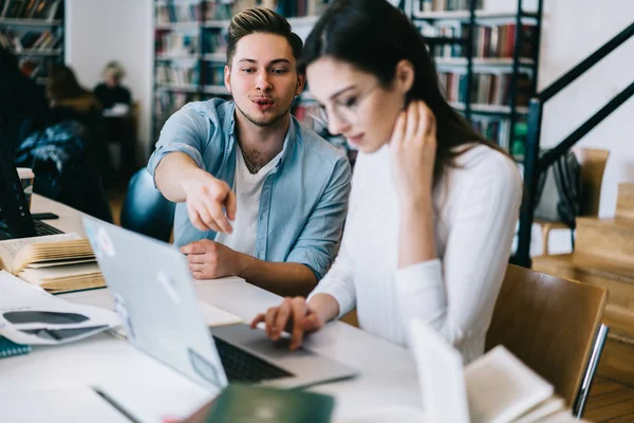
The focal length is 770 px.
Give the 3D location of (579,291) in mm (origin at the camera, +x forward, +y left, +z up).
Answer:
(1327, -452, -137)

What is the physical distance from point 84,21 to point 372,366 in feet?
25.5

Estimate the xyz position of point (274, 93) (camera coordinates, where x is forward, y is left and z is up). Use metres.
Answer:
(1.89, 0.11, 0.29)

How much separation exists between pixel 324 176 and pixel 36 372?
40.1 inches

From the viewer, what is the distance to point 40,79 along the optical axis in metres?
7.89

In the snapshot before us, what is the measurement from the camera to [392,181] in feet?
4.15

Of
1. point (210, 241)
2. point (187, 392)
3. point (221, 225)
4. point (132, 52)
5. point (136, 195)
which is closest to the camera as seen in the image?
point (187, 392)

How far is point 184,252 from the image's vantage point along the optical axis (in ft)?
5.45

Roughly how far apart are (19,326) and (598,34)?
4.38m

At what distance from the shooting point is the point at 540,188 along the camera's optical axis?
4488 millimetres

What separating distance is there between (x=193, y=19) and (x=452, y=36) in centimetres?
348

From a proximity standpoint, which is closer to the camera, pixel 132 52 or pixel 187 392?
pixel 187 392

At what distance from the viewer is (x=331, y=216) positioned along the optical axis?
1978 millimetres

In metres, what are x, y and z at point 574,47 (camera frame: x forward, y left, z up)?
(4.95, -1.65, 1.05)

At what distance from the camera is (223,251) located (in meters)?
1.68

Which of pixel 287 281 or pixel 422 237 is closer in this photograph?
pixel 422 237

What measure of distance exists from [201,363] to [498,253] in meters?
0.48

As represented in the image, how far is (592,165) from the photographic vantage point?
4.32 meters

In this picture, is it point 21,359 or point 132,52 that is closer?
point 21,359

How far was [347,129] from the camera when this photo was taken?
1.18 metres

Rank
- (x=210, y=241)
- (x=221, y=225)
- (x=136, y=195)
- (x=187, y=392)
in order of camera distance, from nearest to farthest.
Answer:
(x=187, y=392) < (x=221, y=225) < (x=210, y=241) < (x=136, y=195)

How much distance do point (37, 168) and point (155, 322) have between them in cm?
189

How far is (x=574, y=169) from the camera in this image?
430cm
